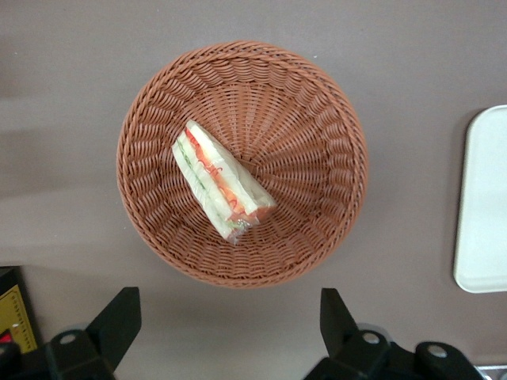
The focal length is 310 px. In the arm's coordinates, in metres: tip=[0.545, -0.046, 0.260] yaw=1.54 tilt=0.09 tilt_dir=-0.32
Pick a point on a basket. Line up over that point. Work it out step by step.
Basket: at (286, 120)
Spot straight below the gripper: (245, 214)
Gap right in the image ≈ 0.045 m
Gap up in the image ≈ 0.084 m
Image right, in the arm's axes = (cos(yaw), sin(yaw)) = (cos(1.54), sin(1.54)) = (0.031, 1.000)
Image up, in the arm's axes = (-sin(yaw), cos(yaw)) = (-1.000, 0.031)
Move = gap right × image right + gap up × image up = 0.045 × (0.031, 1.000) + 0.084 × (-1.000, 0.031) = (-0.083, 0.048) m
Goal = tip + move = (0.545, -0.046) + (-0.083, 0.048) = (0.462, 0.002) m
Length of the move = √((-0.083)² + 0.048²) = 0.096 m
Lined up before moving (within 0.02 m)? 0.096 ≥ 0.02, so no
